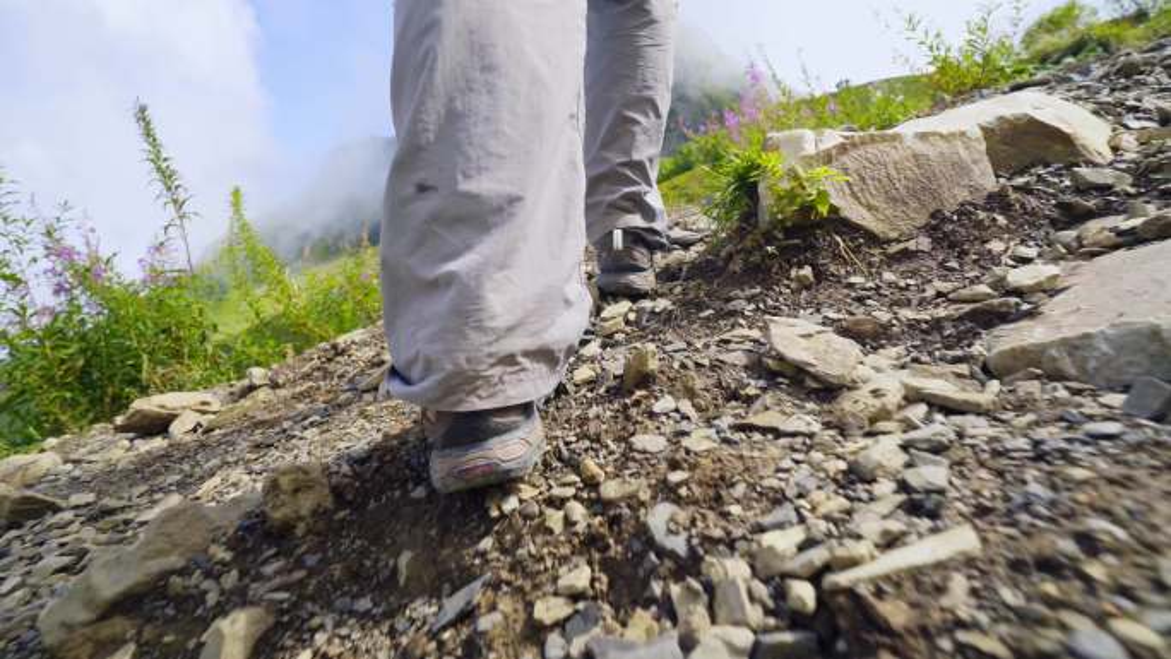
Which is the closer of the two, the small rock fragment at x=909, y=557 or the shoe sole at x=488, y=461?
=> small rock fragment
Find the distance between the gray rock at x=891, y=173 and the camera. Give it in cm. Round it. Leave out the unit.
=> 107
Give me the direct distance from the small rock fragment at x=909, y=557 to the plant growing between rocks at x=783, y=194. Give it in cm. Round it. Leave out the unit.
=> 66
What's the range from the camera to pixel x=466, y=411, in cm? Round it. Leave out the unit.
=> 66
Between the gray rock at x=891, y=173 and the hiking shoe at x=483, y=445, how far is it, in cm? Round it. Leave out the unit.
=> 79
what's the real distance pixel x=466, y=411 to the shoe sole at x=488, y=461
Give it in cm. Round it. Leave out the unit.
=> 5
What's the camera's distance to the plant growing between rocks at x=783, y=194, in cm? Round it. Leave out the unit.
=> 103
